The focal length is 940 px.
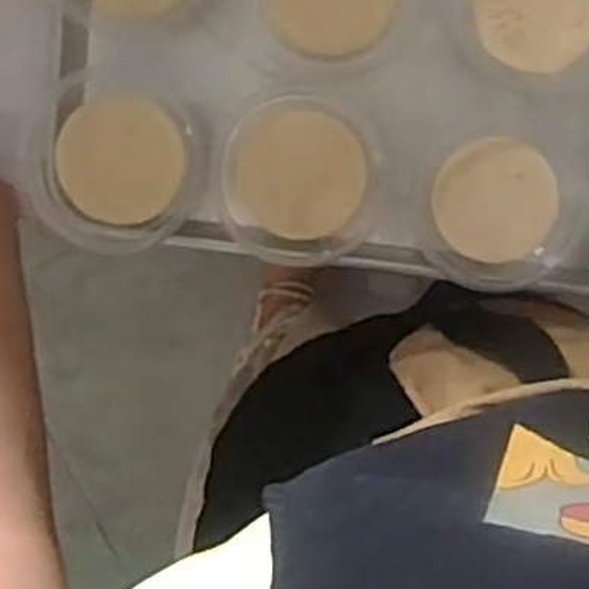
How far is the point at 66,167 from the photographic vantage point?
1.659 feet

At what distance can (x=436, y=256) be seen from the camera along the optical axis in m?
0.50

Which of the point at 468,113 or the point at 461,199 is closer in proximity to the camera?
the point at 461,199

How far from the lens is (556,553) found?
0.28 m

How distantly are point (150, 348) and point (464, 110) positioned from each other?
2.923 ft

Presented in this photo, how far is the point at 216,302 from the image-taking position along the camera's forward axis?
1.33m

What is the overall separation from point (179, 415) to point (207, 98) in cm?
84.1

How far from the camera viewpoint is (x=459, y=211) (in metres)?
0.50

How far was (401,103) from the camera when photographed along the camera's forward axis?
0.55 metres

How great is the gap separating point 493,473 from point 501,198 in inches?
8.32

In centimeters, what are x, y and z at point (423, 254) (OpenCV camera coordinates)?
(7.0, -2.2, 50.2)

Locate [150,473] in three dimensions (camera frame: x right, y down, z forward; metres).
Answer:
(-0.198, 0.250, 1.355)

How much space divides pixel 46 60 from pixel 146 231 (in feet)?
0.41

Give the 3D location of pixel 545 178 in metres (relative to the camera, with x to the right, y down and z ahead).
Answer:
(0.136, -0.063, 0.493)

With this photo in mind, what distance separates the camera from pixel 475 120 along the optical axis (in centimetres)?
55.7

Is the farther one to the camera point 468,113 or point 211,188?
point 468,113

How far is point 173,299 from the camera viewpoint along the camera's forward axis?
134.7 cm

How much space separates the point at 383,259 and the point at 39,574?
0.761 ft

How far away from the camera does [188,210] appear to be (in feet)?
1.65

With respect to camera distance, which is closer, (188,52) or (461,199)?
(461,199)

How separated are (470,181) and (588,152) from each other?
10.5 centimetres
